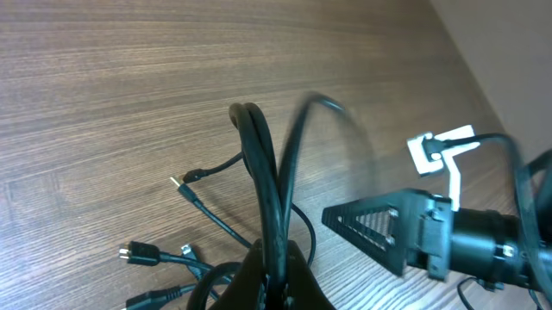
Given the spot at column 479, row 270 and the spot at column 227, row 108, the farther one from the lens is the spot at column 227, row 108.
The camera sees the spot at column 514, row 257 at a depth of 21.0 cm.
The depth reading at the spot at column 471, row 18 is 72.0 cm.
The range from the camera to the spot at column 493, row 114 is 71.9 cm.
